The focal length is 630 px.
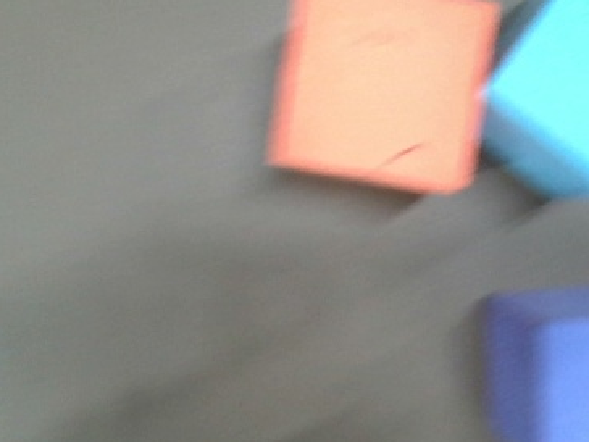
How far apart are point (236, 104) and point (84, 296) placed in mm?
101

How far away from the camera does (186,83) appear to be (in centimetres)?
25.8

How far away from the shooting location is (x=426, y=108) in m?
0.203

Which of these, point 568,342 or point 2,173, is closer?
point 568,342

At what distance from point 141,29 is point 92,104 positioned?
0.035 meters

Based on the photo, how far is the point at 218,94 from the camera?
0.258 m

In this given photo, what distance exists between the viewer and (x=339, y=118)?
204 mm

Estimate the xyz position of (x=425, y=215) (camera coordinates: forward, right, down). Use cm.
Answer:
(26.0, 5.5, -0.2)

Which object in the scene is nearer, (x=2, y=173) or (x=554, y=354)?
(x=554, y=354)

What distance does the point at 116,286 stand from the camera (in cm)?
26.1

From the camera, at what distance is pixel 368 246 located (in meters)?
0.261

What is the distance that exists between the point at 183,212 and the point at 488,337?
14.0 centimetres

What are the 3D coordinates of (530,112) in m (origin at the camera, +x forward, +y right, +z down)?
(0.201, 0.077, -0.035)

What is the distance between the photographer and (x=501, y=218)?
0.853 feet

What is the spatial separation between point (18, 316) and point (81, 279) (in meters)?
0.030

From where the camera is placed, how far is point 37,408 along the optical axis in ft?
0.865

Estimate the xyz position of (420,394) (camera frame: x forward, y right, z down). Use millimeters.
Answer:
(263, 54, 75)

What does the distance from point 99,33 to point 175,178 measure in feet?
0.210

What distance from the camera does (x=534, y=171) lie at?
242 mm

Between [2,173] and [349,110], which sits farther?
[2,173]

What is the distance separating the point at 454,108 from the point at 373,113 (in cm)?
2.6
